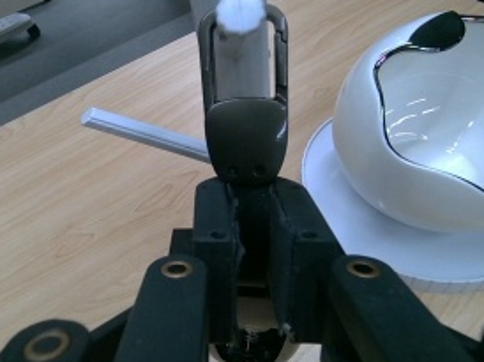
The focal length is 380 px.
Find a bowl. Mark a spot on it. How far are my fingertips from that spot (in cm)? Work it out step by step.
Where the fingertips would meet: at (241, 212), depth ≈ 11.4 cm
Bowl: at (460, 110), depth ≈ 26.0 cm
Ahead = object depth - fingertip depth = 26.0 - 11.4 = 14.6 cm
Right of the fingertips ≈ 16.2 cm
Down from the fingertips ≈ -6.0 cm
Distance = √(ahead² + right² + down²) = √(14.6² + 16.2² + (-6.0)²) = 22.6 cm
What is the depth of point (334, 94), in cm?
35.5
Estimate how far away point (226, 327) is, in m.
0.082
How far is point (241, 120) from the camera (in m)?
0.108
